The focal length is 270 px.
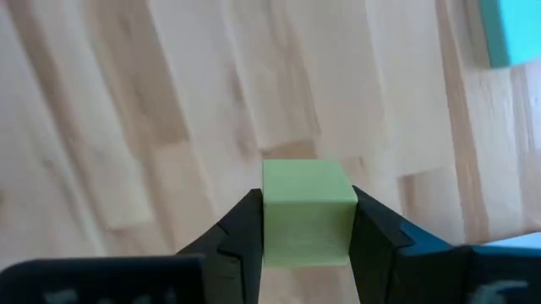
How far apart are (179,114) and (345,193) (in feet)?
0.46

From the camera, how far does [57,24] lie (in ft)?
0.58

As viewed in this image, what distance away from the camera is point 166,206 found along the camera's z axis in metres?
0.20

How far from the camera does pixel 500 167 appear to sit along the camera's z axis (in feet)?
0.65

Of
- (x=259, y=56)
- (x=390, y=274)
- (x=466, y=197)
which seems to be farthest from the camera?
(x=466, y=197)

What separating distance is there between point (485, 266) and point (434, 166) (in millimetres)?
183

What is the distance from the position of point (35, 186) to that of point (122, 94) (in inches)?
3.78

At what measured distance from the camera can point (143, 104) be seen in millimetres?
187

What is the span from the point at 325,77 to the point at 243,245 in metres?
0.14

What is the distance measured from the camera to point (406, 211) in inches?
8.06

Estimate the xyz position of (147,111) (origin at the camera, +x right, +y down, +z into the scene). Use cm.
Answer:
(-8.8, -2.8, 18.8)

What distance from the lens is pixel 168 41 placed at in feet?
0.59

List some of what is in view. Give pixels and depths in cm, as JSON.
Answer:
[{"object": "yellow-green cube", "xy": [306, 214], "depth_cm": 8.7}]

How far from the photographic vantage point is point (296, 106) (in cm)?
18.9

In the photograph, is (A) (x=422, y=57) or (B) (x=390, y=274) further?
(A) (x=422, y=57)

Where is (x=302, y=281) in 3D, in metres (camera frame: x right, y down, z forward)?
(0.021, 0.102, 0.215)

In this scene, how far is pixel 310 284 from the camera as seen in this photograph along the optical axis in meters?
0.21

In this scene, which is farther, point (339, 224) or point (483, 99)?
point (483, 99)
